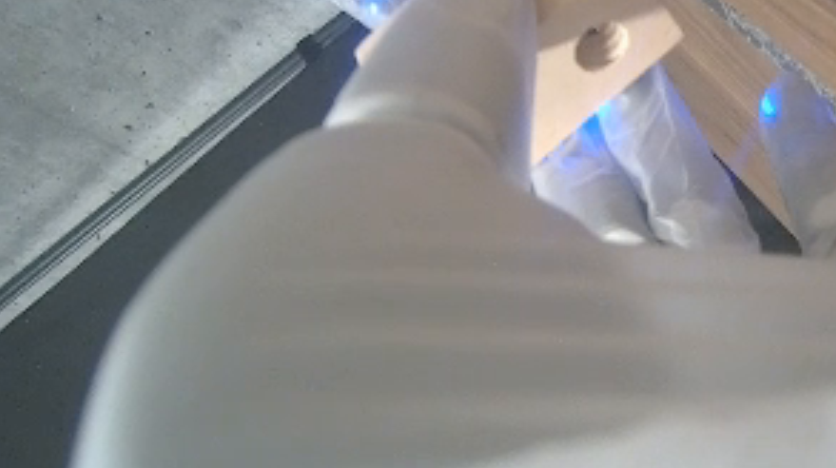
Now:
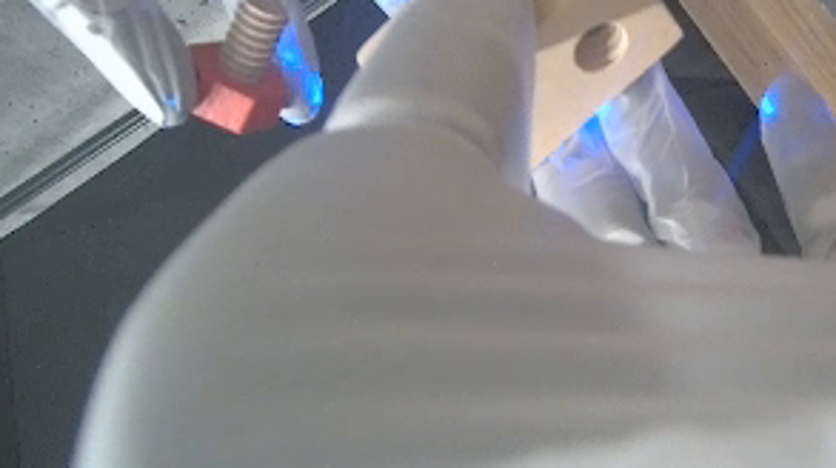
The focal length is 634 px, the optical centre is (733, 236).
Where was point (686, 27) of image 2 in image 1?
hidden
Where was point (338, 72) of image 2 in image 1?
hidden
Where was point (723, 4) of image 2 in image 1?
hidden
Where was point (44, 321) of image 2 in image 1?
[4, 443]
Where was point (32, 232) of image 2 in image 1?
out of view
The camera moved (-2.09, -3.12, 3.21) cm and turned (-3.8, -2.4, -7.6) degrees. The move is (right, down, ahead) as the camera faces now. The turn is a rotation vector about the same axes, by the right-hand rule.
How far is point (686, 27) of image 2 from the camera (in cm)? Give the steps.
In image 1: hidden, so can't triangulate
Depth by eye ≈ 61.3 cm
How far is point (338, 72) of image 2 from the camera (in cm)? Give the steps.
In image 1: hidden, so can't triangulate
Depth by eye ≈ 72.3 cm
